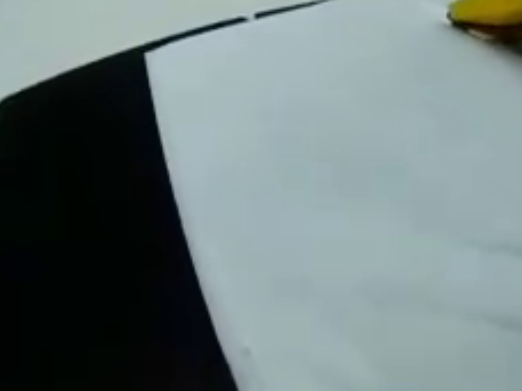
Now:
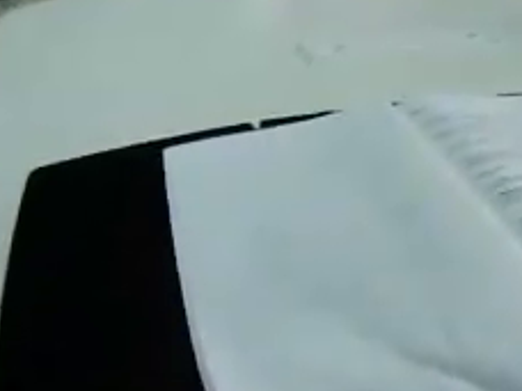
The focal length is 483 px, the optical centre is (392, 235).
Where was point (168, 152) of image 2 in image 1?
[151, 55]
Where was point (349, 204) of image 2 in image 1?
[368, 82]
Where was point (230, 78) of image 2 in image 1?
out of view
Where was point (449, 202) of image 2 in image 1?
[485, 74]
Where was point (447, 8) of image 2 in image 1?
out of view
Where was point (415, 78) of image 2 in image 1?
out of view
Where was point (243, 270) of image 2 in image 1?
[248, 164]
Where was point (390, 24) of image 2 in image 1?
out of view
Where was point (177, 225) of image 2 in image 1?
[164, 126]
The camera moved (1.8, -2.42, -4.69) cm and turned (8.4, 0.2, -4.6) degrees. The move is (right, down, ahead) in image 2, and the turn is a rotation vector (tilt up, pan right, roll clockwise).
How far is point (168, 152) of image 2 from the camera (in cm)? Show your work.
Same point in image 1: (151, 55)
Lens distortion: too large to triangulate
Depth by eye ≈ 32.0 cm
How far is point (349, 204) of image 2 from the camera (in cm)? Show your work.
Same point in image 1: (368, 82)
Lens distortion: too large to triangulate
Depth by eye ≈ 29.2 cm
